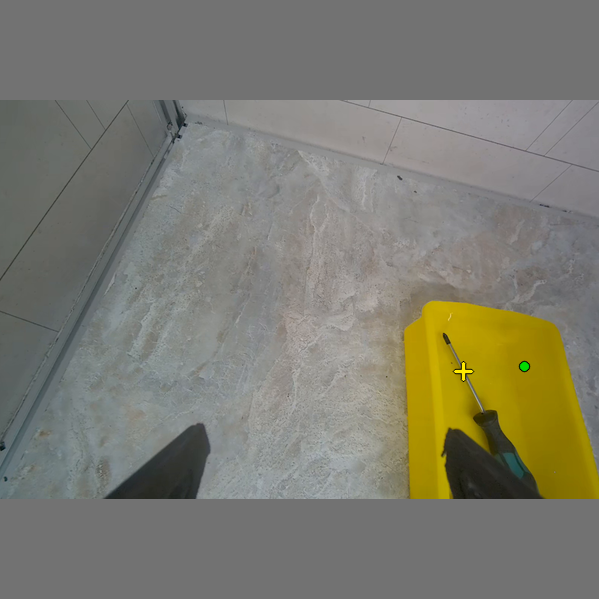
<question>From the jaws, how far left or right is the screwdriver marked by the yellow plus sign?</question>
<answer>Something like 0.181 m right.</answer>
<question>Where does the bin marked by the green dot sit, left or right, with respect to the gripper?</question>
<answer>Hmm, right.</answer>
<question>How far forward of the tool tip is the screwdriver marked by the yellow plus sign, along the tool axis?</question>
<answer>Roughly 0.190 m.</answer>
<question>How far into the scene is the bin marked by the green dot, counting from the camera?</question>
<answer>Somewhere near 0.342 m.</answer>
